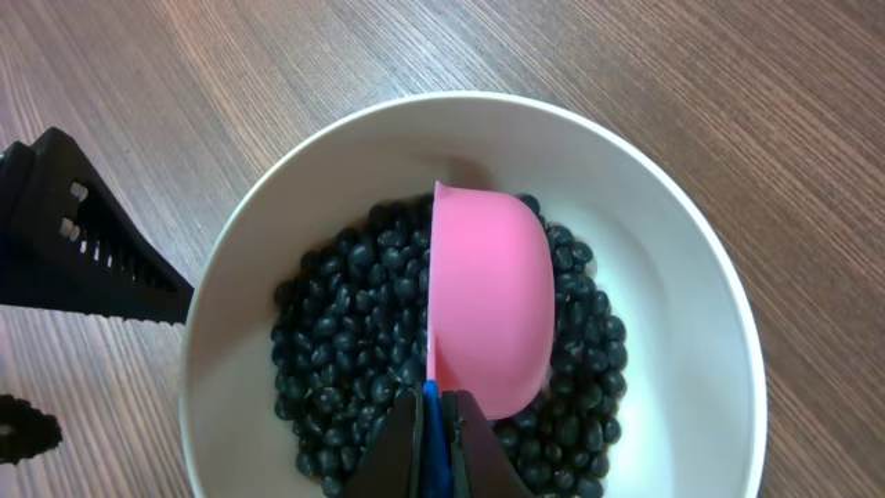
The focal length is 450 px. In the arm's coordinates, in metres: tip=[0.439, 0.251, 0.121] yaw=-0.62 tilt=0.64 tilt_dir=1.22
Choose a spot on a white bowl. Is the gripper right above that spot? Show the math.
White bowl: pixel (679, 305)
Spot straight below the gripper: (437, 412)
Gap right in the image ≈ 0.066 m
Gap up in the image ≈ 0.025 m
Image right, in the arm's axes = (cos(yaw), sin(yaw)) = (cos(-0.62), sin(-0.62)) = (0.814, -0.581)
Image up, in the arm's axes = (-sin(yaw), cos(yaw)) = (0.581, 0.814)
Move = gap right * image right + gap up * image up = 0.066 * (0.814, -0.581) + 0.025 * (0.581, 0.814) = (0.068, -0.018) m
Target = tip + move = (0.439, 0.251) + (0.068, -0.018) = (0.507, 0.233) m
Distance to move = sqrt(0.068^2 + (-0.018)^2) = 0.070 m
Lined up (within 0.02 m)? 0.070 >= 0.02, so no
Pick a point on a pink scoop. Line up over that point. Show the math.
Pink scoop: pixel (487, 305)
Spot straight below the gripper: (437, 412)
Gap right in the image ≈ 0.009 m
Gap up in the image ≈ 0.024 m
Image right, in the arm's axes = (cos(yaw), sin(yaw)) = (cos(-0.62), sin(-0.62)) = (0.814, -0.581)
Image up, in the arm's axes = (-sin(yaw), cos(yaw)) = (0.581, 0.814)
Move = gap right * image right + gap up * image up = 0.009 * (0.814, -0.581) + 0.024 * (0.581, 0.814) = (0.021, 0.014) m
Target = tip + move = (0.439, 0.251) + (0.021, 0.014) = (0.460, 0.265) m
Distance to move = sqrt(0.021^2 + 0.014^2) = 0.025 m
Lined up before the move (within 0.02 m)? 0.025 >= 0.02, so no
